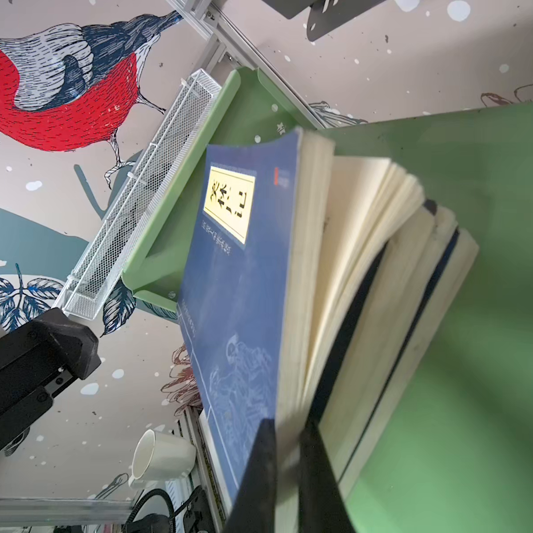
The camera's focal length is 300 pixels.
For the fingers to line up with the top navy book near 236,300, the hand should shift 2.2 cm left.
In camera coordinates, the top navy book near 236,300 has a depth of 13.9 cm.
